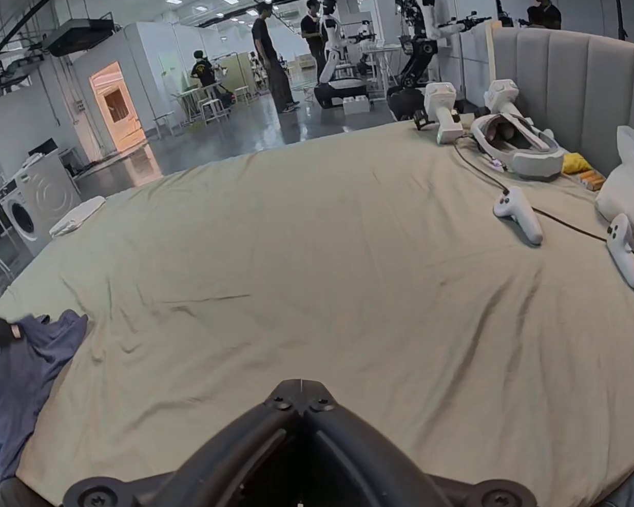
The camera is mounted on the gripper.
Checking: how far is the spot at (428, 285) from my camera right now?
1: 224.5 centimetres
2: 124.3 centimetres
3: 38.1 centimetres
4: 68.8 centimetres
3
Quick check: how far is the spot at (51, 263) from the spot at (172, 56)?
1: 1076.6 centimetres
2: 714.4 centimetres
2
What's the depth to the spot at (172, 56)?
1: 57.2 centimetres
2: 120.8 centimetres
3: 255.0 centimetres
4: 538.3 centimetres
4
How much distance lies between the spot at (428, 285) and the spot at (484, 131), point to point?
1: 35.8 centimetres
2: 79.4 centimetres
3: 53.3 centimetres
3
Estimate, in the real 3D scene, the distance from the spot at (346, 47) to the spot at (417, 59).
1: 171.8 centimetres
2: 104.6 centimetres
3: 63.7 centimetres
1
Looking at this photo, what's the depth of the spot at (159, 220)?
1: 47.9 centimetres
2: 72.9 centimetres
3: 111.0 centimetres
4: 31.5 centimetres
2
